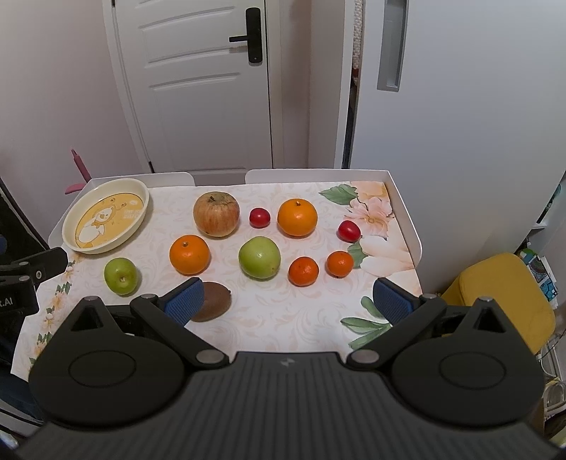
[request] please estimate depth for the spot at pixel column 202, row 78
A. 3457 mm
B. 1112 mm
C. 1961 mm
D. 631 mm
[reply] B
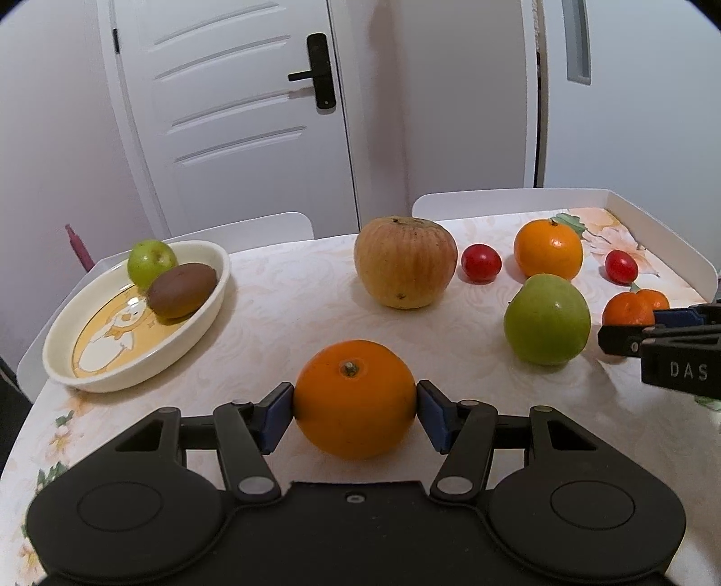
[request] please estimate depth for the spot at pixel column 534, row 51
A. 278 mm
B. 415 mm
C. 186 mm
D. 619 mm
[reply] A
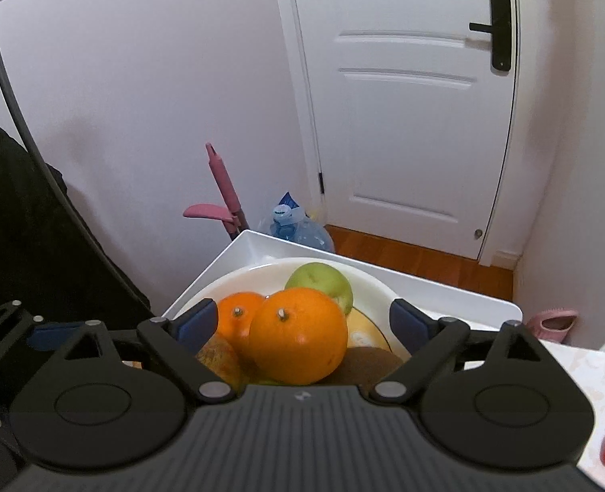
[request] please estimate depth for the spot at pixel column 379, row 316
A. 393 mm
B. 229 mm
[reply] B
